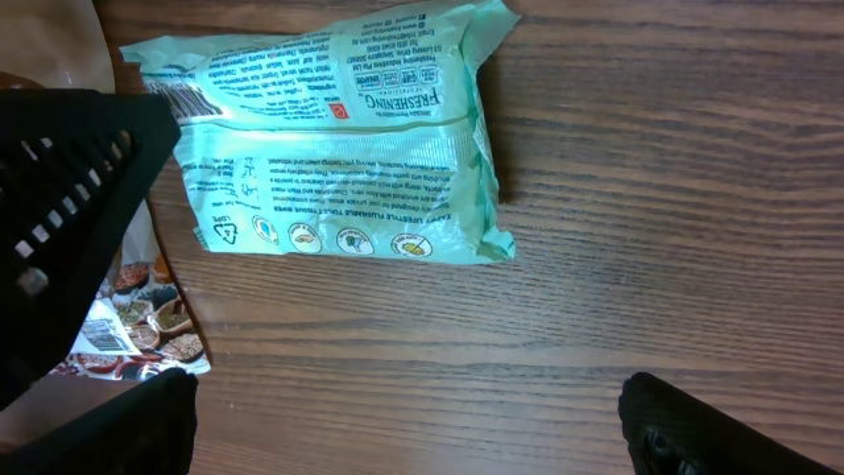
If a pan meant to centre the barcode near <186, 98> went the right way but far too far, which edge of the view would the barcode drift toward, left or right?
Answer:
Right.
Which way, left or right in the image, would the barcode be shoved if the teal packet near <335, 153> were pushed straight into it?
Answer:
Left.
